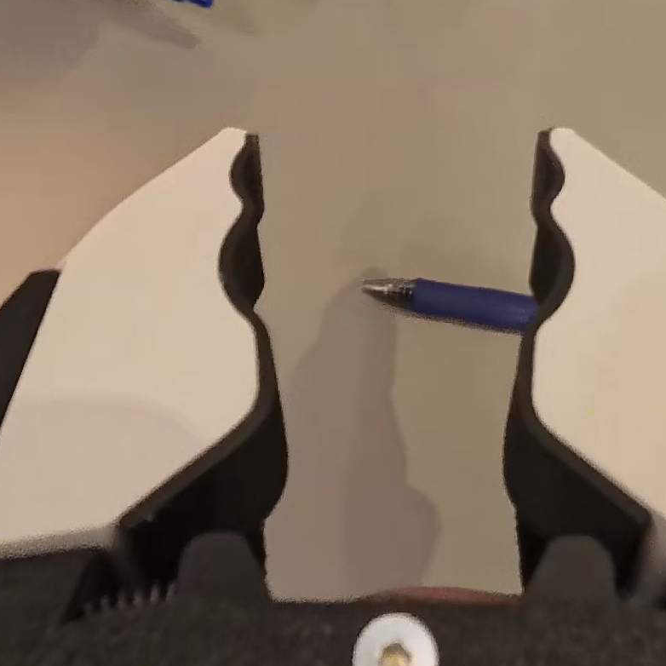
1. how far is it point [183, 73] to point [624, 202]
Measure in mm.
185 mm
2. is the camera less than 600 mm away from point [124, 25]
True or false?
true
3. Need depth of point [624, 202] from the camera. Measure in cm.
9.7 cm
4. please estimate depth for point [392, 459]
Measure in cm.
21.8 cm
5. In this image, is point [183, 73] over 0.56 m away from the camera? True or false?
false
